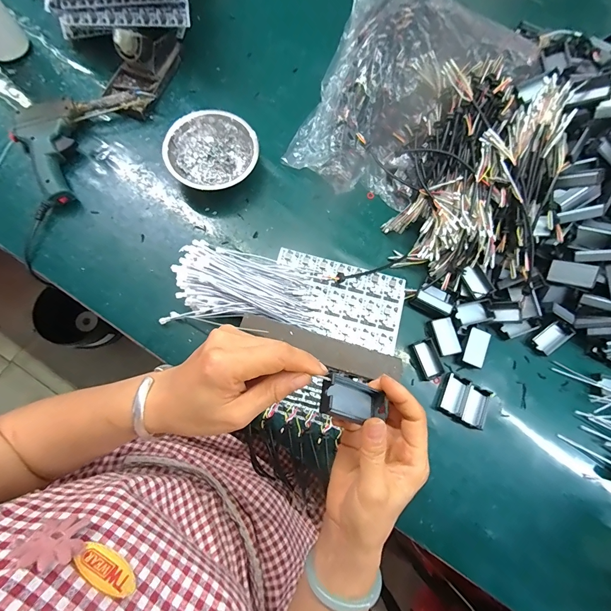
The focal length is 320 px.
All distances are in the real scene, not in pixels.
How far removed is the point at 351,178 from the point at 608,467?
53.2 centimetres

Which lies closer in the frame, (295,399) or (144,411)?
(144,411)

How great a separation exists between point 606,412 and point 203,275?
22.50 inches

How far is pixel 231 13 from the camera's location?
548mm

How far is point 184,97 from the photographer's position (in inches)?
20.29

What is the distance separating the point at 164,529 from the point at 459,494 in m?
0.35

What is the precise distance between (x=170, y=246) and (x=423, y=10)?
19.98 inches

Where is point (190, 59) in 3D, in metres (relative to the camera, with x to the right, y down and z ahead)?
(-0.187, -0.400, 0.524)

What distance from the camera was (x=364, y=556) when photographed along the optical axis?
0.26 metres

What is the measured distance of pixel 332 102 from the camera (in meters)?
0.50

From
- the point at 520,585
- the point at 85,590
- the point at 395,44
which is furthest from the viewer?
the point at 395,44

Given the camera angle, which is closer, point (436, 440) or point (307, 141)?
point (436, 440)

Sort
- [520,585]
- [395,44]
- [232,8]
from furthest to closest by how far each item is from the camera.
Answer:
[232,8] > [395,44] > [520,585]

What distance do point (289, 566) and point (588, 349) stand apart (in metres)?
0.49

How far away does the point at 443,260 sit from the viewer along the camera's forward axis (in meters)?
0.46

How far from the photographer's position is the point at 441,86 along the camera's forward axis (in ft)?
1.42

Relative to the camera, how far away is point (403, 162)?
1.566 feet

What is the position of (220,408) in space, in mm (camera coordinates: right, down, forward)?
(-59, 72, 224)

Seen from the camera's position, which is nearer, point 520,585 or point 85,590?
point 85,590

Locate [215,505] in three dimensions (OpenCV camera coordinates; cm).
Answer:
(-10.4, 23.2, 37.4)

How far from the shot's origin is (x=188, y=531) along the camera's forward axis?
322 mm

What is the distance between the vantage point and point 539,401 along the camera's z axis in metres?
0.44

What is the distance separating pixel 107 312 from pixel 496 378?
536 millimetres
